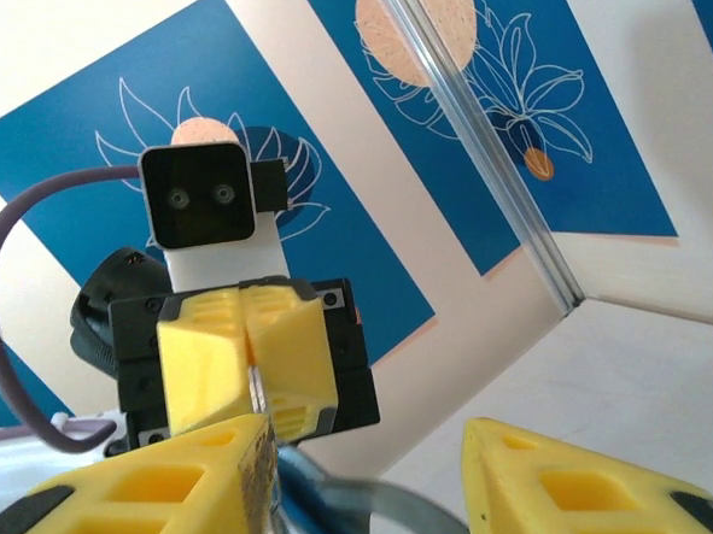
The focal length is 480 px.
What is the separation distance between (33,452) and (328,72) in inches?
24.88

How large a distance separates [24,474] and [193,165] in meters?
0.255

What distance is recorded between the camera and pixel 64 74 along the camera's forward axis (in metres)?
0.651

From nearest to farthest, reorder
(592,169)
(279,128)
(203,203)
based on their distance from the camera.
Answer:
1. (203,203)
2. (592,169)
3. (279,128)

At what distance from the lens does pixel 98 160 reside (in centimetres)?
67.1

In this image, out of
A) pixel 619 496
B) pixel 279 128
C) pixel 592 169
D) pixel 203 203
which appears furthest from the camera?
pixel 279 128

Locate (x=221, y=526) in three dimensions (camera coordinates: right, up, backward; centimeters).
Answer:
(-1.8, -3.5, -6.4)

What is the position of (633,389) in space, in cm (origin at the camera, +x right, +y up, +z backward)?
(35.7, -15.8, -60.0)

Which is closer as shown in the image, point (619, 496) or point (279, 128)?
point (619, 496)

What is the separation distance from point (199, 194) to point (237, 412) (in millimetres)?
108

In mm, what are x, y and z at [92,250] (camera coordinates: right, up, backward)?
(-378, 24, -678)

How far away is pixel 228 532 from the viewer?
0.220 ft

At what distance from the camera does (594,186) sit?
0.671 metres

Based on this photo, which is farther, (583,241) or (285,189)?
(583,241)

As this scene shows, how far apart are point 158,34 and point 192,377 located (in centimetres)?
70.3

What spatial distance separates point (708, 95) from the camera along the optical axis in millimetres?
455

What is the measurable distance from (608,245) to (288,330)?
2.363 feet

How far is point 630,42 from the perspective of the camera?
0.490 metres

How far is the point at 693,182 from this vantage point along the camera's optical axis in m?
0.528

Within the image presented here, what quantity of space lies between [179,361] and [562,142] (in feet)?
2.201

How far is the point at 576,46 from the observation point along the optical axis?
1.803 feet

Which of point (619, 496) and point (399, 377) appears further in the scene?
point (399, 377)

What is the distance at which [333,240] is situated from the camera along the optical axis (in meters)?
0.771
